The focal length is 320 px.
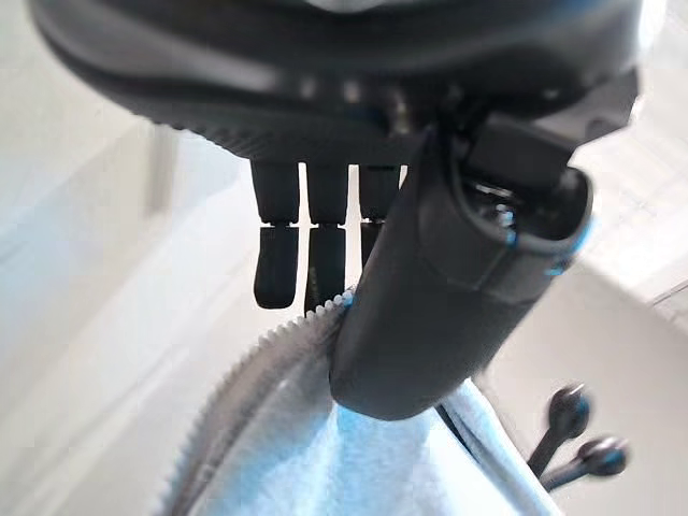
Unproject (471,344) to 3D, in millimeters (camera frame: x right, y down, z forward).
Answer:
(23, 15, 66)

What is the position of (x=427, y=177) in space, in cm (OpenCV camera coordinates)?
(1.1, -1.5, 5.2)

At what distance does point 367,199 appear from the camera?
5.52 inches

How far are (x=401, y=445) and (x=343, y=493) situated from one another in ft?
0.08

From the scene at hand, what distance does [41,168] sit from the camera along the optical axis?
0.756 feet

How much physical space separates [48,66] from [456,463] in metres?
0.35

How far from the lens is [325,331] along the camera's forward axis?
94mm

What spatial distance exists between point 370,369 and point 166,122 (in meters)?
0.07

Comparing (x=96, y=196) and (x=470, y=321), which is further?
(x=96, y=196)

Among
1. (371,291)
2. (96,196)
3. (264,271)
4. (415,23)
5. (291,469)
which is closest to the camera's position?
(415,23)

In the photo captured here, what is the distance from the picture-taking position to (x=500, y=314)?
61mm

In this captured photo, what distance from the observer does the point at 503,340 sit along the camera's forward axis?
7.0 centimetres

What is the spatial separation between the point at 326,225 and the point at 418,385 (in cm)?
9.8

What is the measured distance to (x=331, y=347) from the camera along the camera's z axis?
0.09 m

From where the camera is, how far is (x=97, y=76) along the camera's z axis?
2.03 inches

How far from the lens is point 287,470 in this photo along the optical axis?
9.9 cm

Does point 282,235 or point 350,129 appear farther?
point 282,235

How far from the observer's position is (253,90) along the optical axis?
5.1 cm

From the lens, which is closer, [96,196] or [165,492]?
[165,492]

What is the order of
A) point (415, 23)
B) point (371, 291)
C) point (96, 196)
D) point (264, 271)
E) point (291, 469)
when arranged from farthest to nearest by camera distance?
point (96, 196) → point (264, 271) → point (291, 469) → point (371, 291) → point (415, 23)

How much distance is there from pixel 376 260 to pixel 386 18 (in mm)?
39

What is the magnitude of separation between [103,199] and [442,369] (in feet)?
1.07

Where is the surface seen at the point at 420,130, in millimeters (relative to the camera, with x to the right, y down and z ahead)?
(11, -26, 61)
